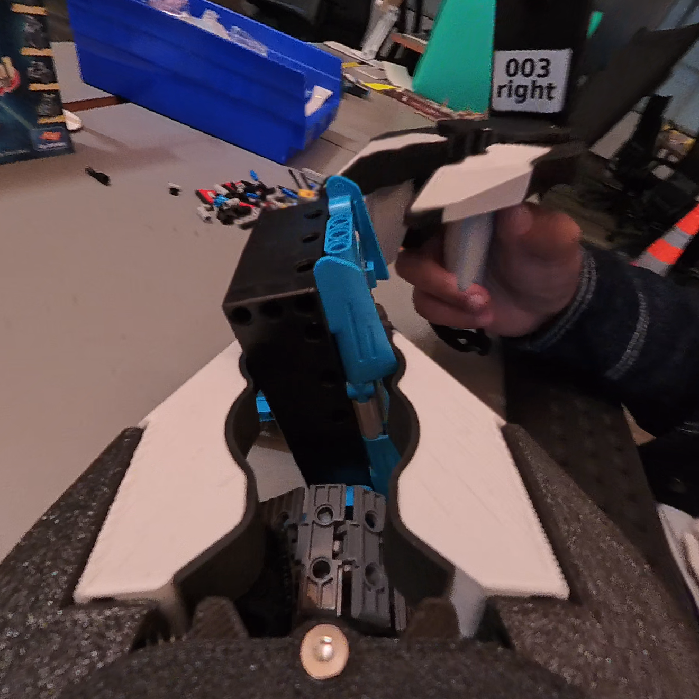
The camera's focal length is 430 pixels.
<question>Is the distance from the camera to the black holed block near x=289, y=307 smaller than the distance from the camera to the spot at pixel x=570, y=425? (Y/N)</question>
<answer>Y</answer>
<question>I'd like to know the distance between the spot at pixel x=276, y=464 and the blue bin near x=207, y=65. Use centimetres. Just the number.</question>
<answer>47.5</answer>
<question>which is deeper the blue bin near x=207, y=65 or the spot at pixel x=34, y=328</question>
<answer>blue bin near x=207, y=65</answer>
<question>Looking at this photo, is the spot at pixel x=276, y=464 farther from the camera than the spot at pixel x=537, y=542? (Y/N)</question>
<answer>Y</answer>
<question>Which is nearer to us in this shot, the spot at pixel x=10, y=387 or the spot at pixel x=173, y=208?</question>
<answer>spot at pixel x=10, y=387</answer>
